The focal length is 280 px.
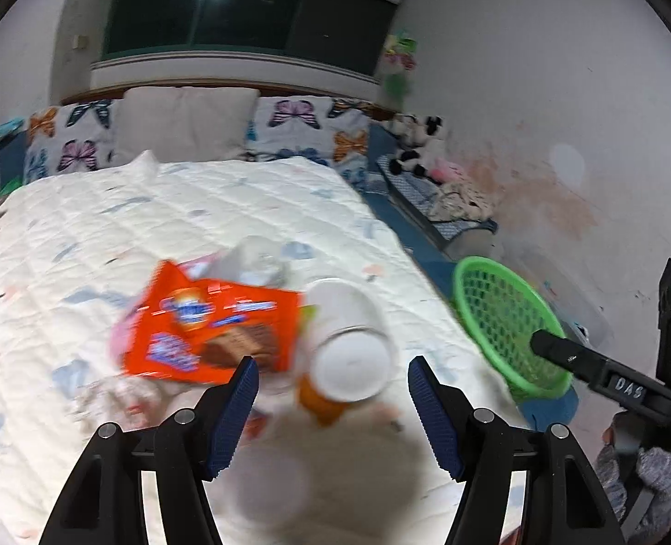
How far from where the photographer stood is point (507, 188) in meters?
0.998

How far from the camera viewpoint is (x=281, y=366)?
173mm

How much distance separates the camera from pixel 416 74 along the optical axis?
4.545 ft

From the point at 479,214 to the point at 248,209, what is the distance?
3.001ft

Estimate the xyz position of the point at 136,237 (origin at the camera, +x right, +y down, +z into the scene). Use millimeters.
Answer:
(-244, -48, 286)

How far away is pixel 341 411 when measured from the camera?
0.189 metres

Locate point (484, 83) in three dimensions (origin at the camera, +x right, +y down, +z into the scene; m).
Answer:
(0.704, -0.911, 0.988)

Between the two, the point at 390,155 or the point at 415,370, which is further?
the point at 390,155

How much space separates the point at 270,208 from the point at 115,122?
0.998 metres

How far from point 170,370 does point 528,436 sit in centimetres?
16.9

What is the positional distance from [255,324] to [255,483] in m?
0.107

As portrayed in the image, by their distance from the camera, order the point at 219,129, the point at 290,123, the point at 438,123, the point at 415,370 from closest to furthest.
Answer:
the point at 415,370, the point at 219,129, the point at 290,123, the point at 438,123

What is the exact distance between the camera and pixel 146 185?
1.258 feet

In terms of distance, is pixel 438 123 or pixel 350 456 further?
pixel 438 123

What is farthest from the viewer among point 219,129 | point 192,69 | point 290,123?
point 192,69

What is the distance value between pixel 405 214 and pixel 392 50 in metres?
0.918

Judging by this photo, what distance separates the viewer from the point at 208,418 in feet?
0.229

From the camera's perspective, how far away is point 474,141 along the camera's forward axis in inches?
44.06

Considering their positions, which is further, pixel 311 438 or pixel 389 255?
pixel 389 255

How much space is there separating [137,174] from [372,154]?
1.183m

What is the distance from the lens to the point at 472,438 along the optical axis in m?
0.065

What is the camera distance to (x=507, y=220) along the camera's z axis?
1.013 metres

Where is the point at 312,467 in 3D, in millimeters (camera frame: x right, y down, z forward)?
(-15, 131, 158)
